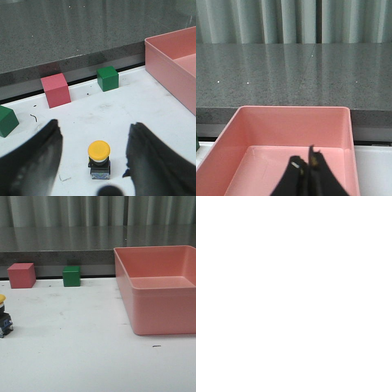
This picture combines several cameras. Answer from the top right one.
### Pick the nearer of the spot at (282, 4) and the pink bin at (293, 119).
the pink bin at (293, 119)

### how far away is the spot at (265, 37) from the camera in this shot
123.2 cm

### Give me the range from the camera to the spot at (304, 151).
60.8 cm

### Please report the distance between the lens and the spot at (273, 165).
56.6 cm

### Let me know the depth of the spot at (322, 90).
69.2 cm

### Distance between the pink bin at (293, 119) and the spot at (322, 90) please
13.8 cm

